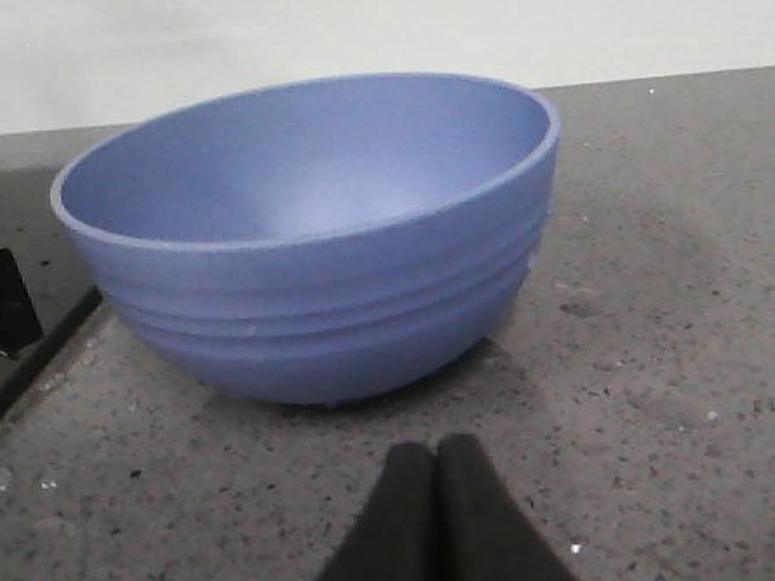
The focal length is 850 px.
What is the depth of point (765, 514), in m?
0.203
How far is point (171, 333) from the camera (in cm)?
22.0
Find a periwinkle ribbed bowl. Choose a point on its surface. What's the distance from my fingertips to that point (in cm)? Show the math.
Where the fingertips would meet: pixel (445, 502), depth ≈ 11.7 cm
Periwinkle ribbed bowl: pixel (316, 240), depth ≈ 19.8 cm
Forward = object depth - fingertip depth = 19.8 - 11.7 = 8.1 cm
Right of the fingertips ≈ -3.0 cm
Down from the fingertips ≈ -3.9 cm
Distance = √(forward² + right² + down²) = √(8.1² + (-3.0)² + (-3.9)²) = 9.5 cm
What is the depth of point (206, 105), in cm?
31.5
